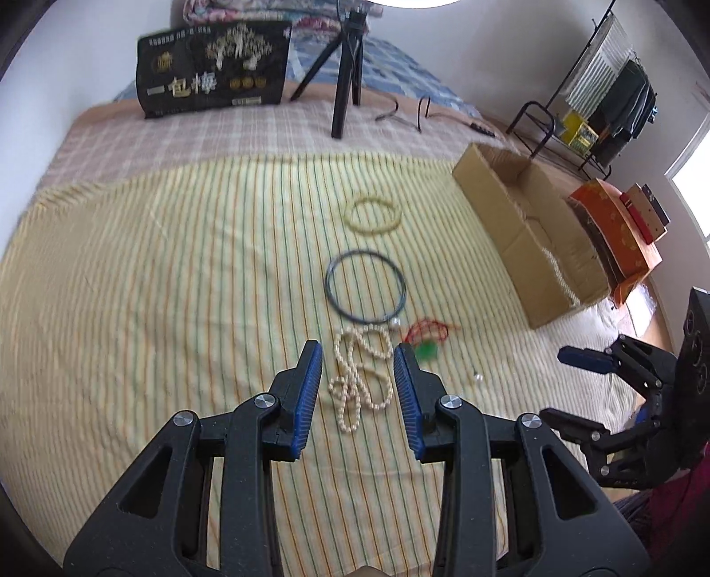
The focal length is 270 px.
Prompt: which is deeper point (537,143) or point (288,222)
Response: Point (537,143) is the farther one.

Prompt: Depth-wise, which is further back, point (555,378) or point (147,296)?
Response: Point (555,378), it's more distant.

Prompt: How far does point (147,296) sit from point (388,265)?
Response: It comes to 0.207 m.

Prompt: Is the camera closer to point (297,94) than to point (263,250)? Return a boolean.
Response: false

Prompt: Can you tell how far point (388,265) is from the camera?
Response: About 0.244 m.

